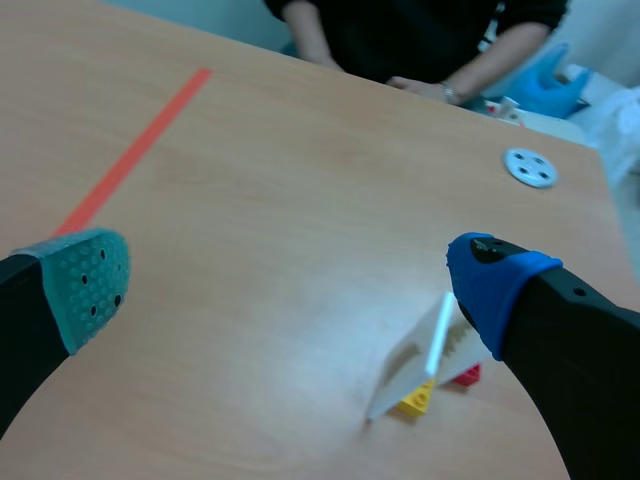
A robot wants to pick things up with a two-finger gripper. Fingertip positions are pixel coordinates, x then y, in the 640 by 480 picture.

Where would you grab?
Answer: [[405, 332], [444, 357]]

